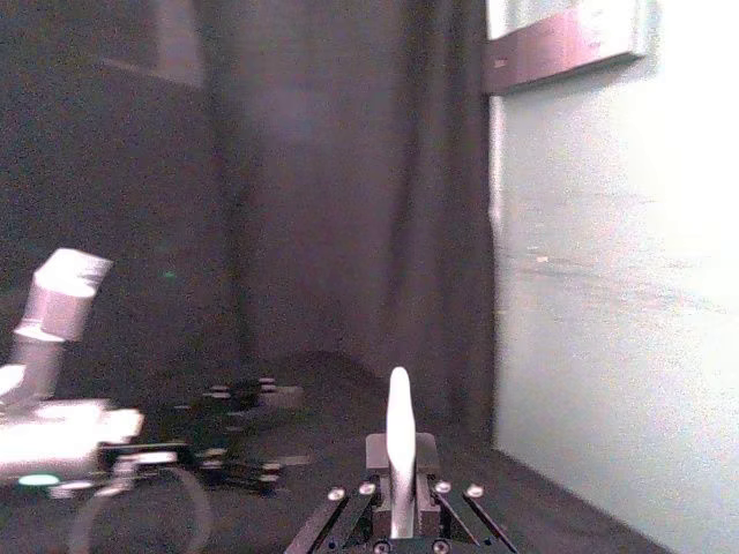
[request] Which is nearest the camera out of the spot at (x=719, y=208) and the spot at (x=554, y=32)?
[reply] the spot at (x=719, y=208)
